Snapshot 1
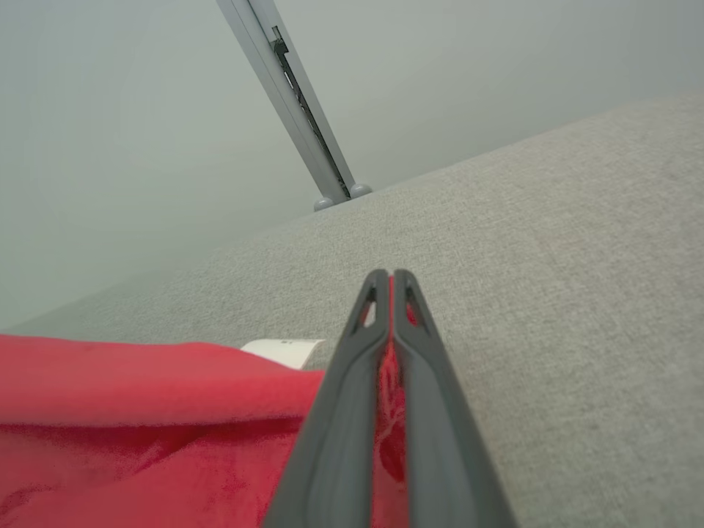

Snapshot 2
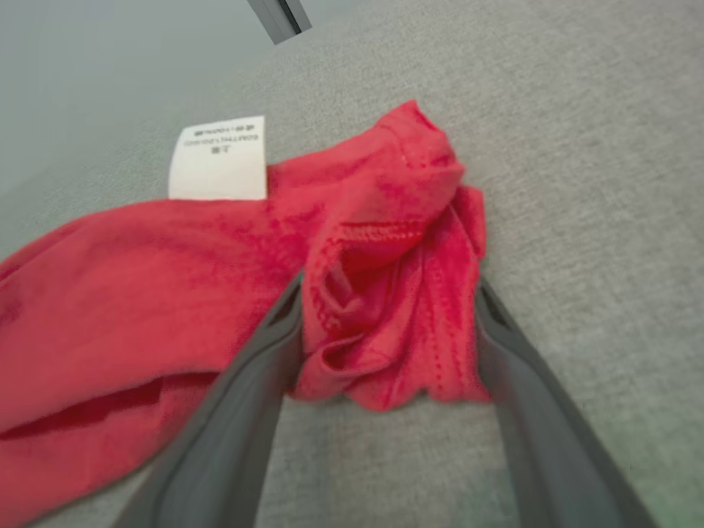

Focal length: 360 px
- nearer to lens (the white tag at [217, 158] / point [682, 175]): point [682, 175]
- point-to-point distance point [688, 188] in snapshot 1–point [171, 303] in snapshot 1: 37.1 cm
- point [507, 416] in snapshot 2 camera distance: 6.9 cm
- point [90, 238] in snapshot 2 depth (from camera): 11.0 cm
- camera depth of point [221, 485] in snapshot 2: 5.9 cm
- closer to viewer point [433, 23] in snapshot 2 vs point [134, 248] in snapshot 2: point [134, 248] in snapshot 2
